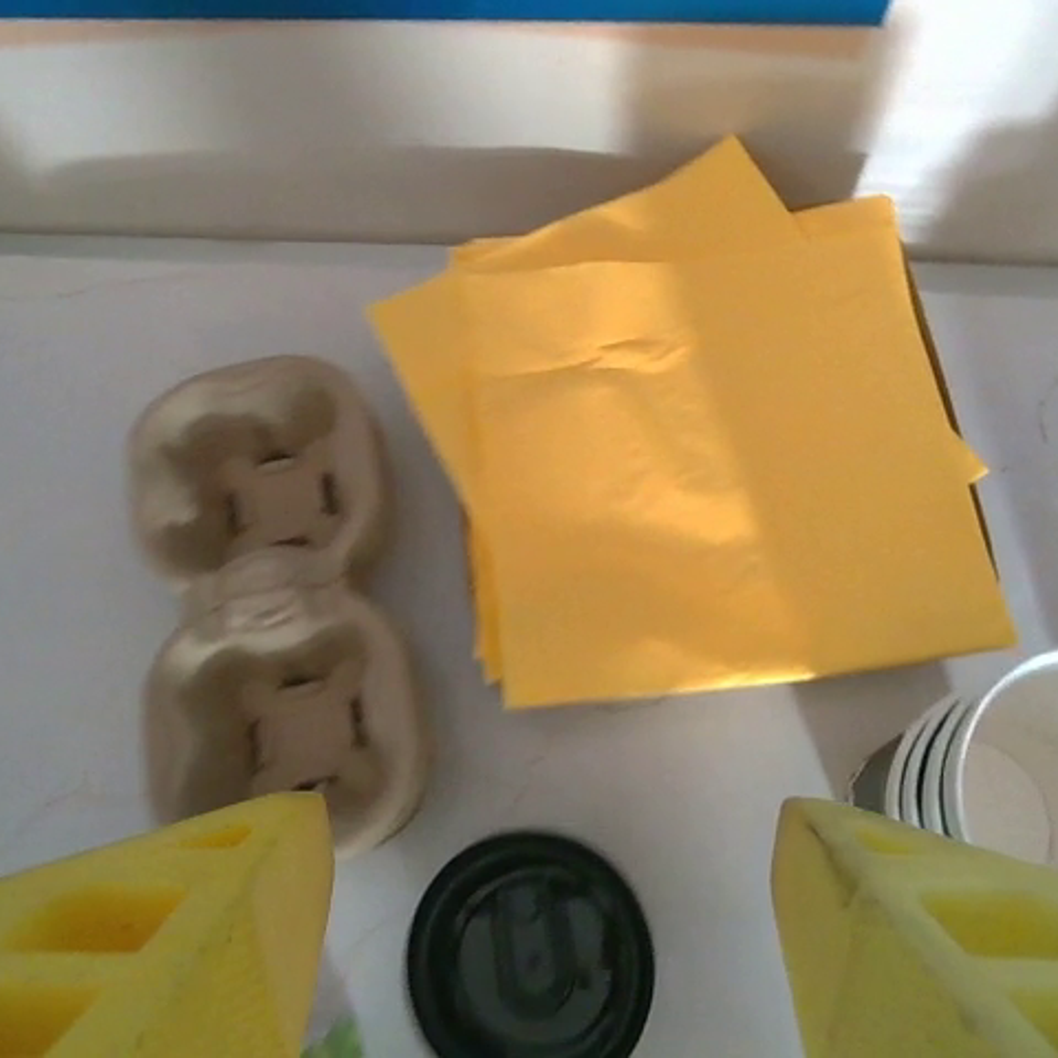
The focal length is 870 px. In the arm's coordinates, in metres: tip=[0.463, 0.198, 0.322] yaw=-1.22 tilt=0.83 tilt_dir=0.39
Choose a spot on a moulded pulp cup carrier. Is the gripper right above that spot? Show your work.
Moulded pulp cup carrier: pixel (272, 609)
Spot straight below the gripper: (581, 849)
Offset right in the image ~ -0.122 m
Offset up in the image ~ 0.089 m
Image right, in the arm's axes = (cos(yaw), sin(yaw)) = (cos(-1.22), sin(-1.22)) = (0.344, -0.939)
Image up, in the arm's axes = (-sin(yaw), cos(yaw)) = (0.939, 0.344)
Move = offset right * image right + offset up * image up = -0.122 * (0.344, -0.939) + 0.089 * (0.939, 0.344) = (0.042, 0.145) m
Target = tip + move = (0.463, 0.198) + (0.042, 0.145) = (0.505, 0.343) m
Distance to move = sqrt(0.042**2 + 0.145**2) = 0.151 m
Lined up (within 0.02 m)? 0.151 >= 0.02, so no
